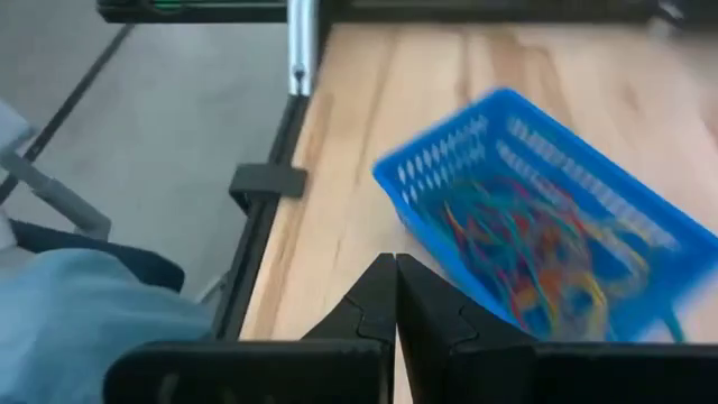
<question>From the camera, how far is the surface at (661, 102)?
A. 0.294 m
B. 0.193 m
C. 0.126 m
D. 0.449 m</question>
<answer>A. 0.294 m</answer>
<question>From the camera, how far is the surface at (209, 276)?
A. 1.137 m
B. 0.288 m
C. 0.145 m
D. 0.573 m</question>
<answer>A. 1.137 m</answer>
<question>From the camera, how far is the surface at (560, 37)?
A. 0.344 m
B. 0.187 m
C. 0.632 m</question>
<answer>A. 0.344 m</answer>
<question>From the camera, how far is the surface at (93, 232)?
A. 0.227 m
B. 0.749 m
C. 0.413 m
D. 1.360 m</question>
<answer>B. 0.749 m</answer>
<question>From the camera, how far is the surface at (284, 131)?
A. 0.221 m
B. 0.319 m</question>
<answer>B. 0.319 m</answer>
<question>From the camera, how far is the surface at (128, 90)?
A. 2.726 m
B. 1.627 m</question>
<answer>B. 1.627 m</answer>
